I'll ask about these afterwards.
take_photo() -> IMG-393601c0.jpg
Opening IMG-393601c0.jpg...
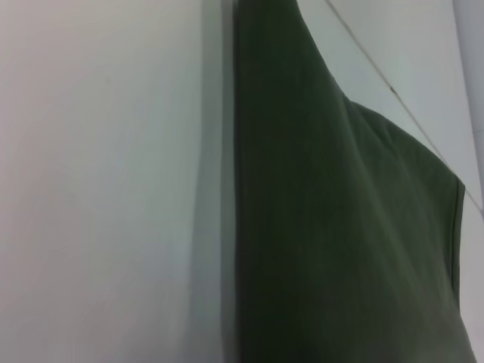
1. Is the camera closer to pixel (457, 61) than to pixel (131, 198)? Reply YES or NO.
NO
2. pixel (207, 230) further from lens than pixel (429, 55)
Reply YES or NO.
NO
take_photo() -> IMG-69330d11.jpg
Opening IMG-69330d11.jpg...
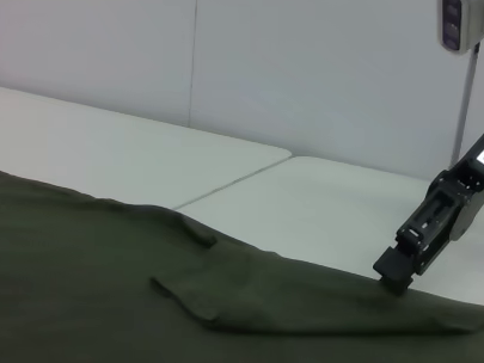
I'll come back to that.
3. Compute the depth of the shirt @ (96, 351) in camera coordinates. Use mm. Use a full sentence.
The camera's distance to the shirt @ (96, 351) comes out to 443 millimetres.
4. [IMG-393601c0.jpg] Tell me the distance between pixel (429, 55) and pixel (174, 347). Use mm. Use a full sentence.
Pixel (174, 347) lies at a distance from pixel (429, 55) of about 630 millimetres.
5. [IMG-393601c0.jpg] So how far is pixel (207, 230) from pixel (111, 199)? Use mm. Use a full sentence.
Between pixel (207, 230) and pixel (111, 199), the distance is 49 millimetres.
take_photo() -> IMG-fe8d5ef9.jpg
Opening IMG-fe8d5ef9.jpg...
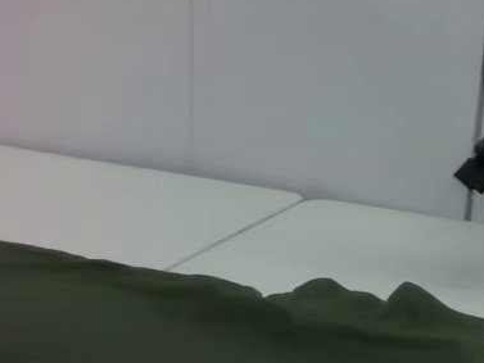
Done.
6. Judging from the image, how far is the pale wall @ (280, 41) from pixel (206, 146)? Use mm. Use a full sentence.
The estimated distance from pixel (206, 146) to the pale wall @ (280, 41) is 175 millimetres.
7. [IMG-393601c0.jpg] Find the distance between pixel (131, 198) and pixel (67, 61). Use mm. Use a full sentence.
A string stretched from pixel (131, 198) to pixel (67, 61) would measure 50 millimetres.
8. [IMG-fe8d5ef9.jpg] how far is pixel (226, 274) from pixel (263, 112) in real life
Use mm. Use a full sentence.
The real-world distance between pixel (263, 112) and pixel (226, 274) is approximately 344 millimetres.
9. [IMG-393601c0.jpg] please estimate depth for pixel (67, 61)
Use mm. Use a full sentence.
The depth of pixel (67, 61) is 151 millimetres.
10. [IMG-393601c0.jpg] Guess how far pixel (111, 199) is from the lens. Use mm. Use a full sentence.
The picture puts pixel (111, 199) at a depth of 154 millimetres.
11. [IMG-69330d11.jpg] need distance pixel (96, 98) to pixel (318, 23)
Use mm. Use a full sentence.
Pixel (318, 23) lies at a distance from pixel (96, 98) of about 377 millimetres.
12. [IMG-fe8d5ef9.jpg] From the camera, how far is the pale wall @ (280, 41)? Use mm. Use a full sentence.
The estimated depth of the pale wall @ (280, 41) from the camera is 959 millimetres.
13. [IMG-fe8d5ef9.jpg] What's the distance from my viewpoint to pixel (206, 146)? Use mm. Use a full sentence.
Pixel (206, 146) lies at roughly 1039 millimetres from the camera.
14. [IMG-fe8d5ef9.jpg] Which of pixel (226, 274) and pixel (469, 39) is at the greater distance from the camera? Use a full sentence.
Of the two, pixel (226, 274) and pixel (469, 39), the farther is pixel (469, 39).
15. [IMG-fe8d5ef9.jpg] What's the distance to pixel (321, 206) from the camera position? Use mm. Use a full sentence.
Pixel (321, 206) has a depth from the camera of 921 millimetres.
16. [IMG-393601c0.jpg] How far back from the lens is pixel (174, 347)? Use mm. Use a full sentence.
Looking through the camera, pixel (174, 347) is about 165 millimetres away.
